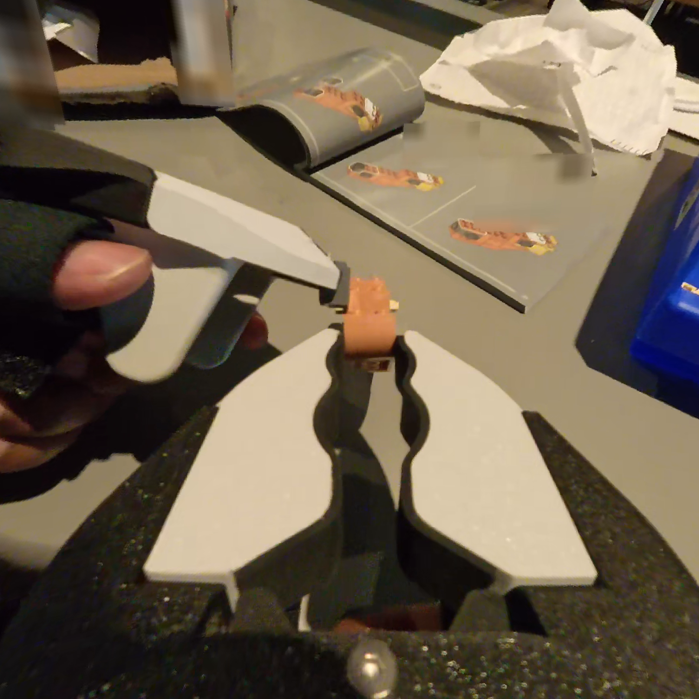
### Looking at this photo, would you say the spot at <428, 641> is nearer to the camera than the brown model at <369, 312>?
yes

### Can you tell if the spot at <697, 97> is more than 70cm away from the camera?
no

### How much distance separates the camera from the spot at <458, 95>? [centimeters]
41.2cm

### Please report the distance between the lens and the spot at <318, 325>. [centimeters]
23.4cm

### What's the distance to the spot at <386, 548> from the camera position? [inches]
6.4in

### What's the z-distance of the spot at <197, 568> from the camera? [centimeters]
6.3cm

